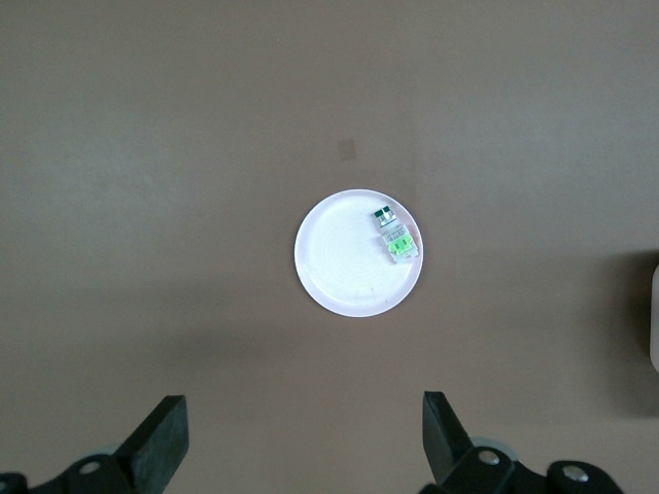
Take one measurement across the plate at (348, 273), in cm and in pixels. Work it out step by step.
Actual span ≈ 18.4 cm
Edge pixels: (359, 189), (359, 316)
Apparent span = 316 - 189 = 127 px
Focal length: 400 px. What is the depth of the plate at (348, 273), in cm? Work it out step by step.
Distance from the camera = focal length × actual span / apparent span = 400 × 18.4 / 127 = 58.0 cm
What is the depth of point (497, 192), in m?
0.571
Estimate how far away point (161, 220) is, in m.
0.590
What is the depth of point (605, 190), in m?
0.566
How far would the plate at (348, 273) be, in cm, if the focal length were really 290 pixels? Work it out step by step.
Distance from the camera = focal length × actual span / apparent span = 290 × 18.4 / 127 = 42.0 cm
